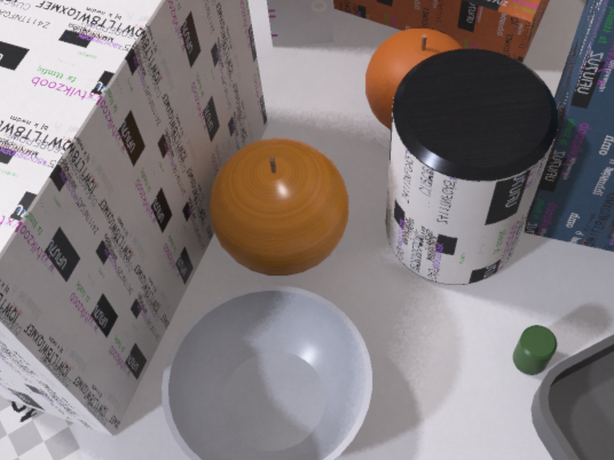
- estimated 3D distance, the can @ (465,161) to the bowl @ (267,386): 15.3 centimetres
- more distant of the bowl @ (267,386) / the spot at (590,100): the bowl @ (267,386)
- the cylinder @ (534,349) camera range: 38.1 centimetres
